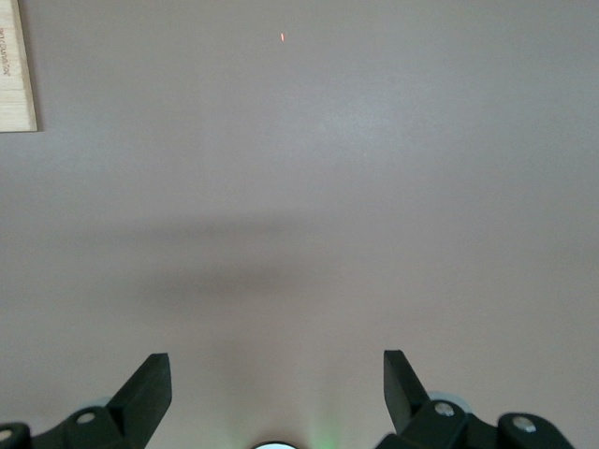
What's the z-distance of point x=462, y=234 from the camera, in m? ~0.629 metres
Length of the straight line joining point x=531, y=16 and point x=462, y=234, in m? ~0.362 metres
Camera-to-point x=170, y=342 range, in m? ~0.666 metres
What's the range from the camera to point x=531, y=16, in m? ~0.570 metres
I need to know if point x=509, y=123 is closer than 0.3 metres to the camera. no
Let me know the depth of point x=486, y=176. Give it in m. ~0.613 metres
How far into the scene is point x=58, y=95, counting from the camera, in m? ~0.593 metres
